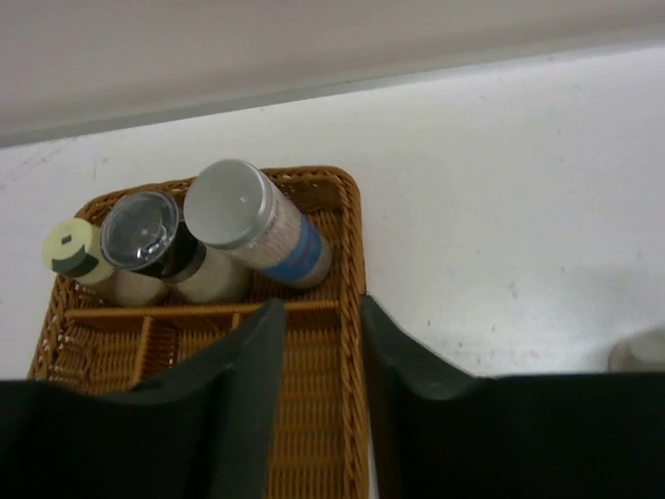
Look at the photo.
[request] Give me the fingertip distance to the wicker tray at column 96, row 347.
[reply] about 0.352 m
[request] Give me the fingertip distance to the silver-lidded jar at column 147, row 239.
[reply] about 0.182 m
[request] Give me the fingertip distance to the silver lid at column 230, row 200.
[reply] about 0.129 m
